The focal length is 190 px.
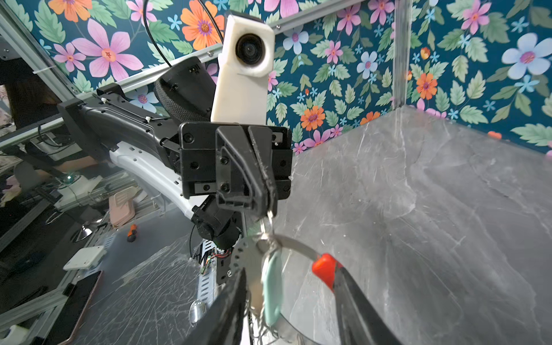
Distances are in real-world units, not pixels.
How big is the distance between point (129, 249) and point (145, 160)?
39.1 centimetres

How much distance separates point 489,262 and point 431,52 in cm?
60.7

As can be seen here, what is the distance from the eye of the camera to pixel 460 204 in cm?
41.5

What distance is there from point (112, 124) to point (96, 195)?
3.200 ft

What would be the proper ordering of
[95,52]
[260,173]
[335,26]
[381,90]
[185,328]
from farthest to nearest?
[381,90]
[335,26]
[95,52]
[185,328]
[260,173]

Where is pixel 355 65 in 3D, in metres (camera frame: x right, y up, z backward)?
(0.246, 0.352, -0.727)

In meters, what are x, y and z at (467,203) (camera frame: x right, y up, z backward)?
(0.378, -0.075, -0.412)

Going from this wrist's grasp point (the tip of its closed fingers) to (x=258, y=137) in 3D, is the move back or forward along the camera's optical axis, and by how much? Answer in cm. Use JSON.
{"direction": "forward", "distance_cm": 5.8}

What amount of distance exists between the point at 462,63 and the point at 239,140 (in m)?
0.730

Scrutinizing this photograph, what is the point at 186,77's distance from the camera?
20.8cm

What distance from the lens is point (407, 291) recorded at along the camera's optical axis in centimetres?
33.0

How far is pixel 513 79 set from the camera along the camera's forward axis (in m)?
0.470

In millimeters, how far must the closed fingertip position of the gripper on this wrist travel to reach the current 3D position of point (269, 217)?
31

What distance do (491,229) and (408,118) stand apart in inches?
17.59

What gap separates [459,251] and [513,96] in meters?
0.418

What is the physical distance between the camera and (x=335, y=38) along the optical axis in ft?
2.172

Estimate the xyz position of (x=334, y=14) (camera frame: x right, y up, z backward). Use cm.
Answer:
(14.5, 45.8, -62.5)

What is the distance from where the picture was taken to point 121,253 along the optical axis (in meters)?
0.593

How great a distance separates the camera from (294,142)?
0.804 metres

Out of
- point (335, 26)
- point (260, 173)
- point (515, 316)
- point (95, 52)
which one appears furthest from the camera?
point (335, 26)

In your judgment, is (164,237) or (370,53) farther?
(370,53)

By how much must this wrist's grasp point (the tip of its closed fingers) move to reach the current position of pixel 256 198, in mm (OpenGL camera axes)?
(-18, 33, -17)

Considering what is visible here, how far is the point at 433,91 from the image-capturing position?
0.679 meters

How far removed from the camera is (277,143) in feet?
0.667

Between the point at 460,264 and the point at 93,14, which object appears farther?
the point at 93,14

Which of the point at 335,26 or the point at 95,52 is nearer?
the point at 95,52

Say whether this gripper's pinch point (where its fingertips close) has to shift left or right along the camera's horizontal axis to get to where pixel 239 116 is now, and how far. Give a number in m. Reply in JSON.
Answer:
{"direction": "left", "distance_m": 0.042}
